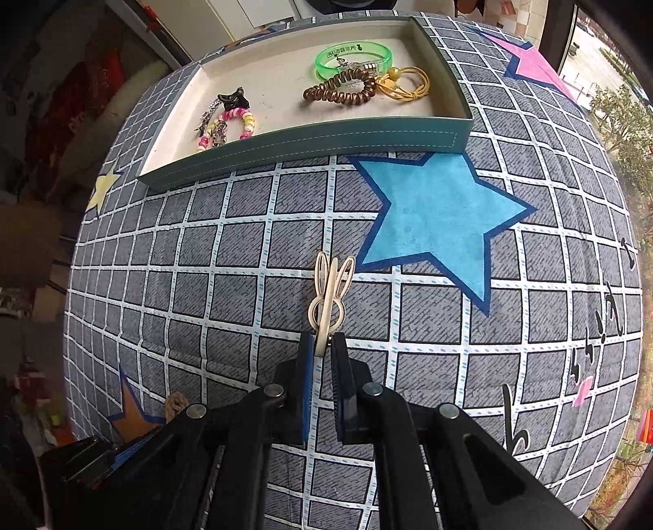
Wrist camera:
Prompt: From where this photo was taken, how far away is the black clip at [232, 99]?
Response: 192 millimetres

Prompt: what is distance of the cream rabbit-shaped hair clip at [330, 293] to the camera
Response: 134 millimetres

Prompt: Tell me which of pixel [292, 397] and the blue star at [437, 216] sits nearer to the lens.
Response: pixel [292, 397]

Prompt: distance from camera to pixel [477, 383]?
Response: 116 millimetres

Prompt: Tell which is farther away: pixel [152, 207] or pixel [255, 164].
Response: pixel [152, 207]

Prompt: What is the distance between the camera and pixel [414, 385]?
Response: 126 millimetres

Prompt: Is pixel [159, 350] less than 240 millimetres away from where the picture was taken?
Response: yep

